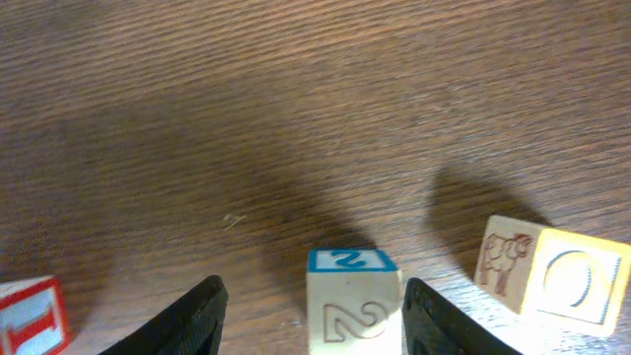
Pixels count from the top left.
> The spot at column 306, row 244 is how far from the spot at column 339, row 27 in centimeters?
around 9.0 cm
> Okay, the spot at column 349, row 277 versus the spot at column 603, row 228: which one's closer to the camera?
the spot at column 349, row 277
> The spot at column 600, row 230 — depth in centimeters?
around 13.2 cm
> How much distance separates the camera from the spot at column 254, row 216 in centimeters?
around 13.2 cm
